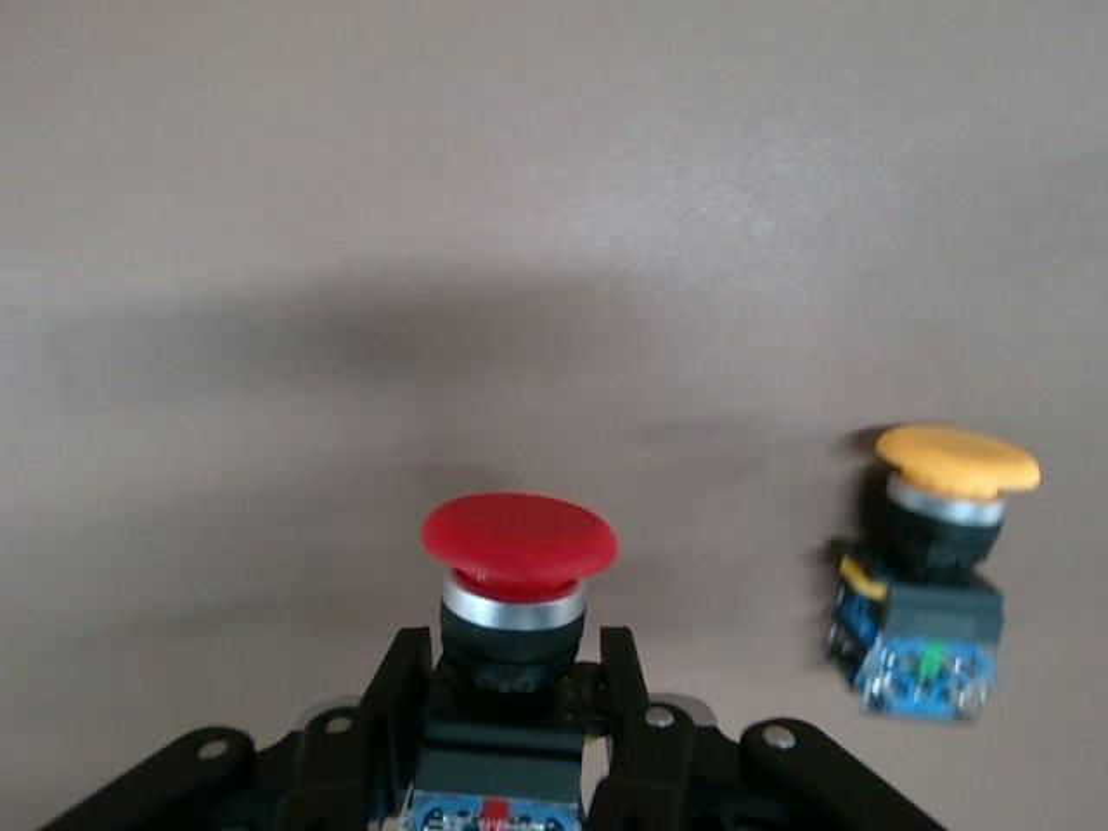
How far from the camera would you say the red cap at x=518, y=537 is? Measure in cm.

Roughly 13.1 cm.

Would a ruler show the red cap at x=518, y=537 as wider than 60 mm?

nope

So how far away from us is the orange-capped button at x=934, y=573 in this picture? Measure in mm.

That's 179 mm.

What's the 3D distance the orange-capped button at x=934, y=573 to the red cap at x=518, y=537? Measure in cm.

12.1 cm

